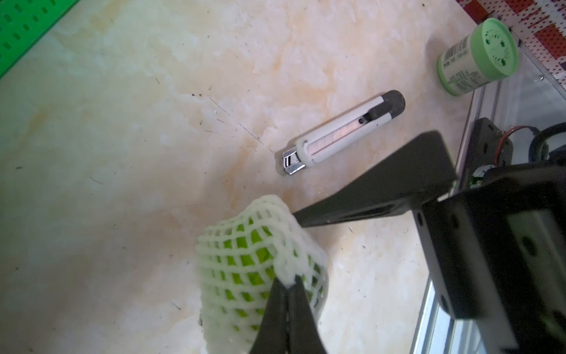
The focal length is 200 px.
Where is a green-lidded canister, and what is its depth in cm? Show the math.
Pixel: (480, 60)
Endpoints: (463, 38), (491, 81)
Size in pixels = √((491 − 463)² + (81 − 38)²) = 51 px
Physical size ≈ 5.9 cm
Depth = focal length × physical size ÷ size in pixels = 200 × 5.9 ÷ 51 = 23.1 cm
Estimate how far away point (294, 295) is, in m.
0.080
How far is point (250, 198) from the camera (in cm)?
16.8
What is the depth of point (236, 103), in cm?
17.5
